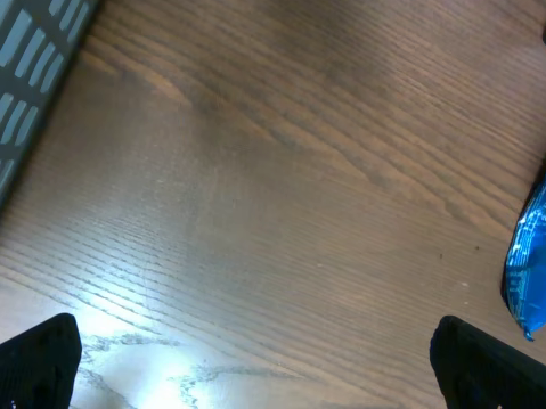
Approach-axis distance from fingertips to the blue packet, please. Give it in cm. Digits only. 20.5
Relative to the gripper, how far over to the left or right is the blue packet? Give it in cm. right by 26.1
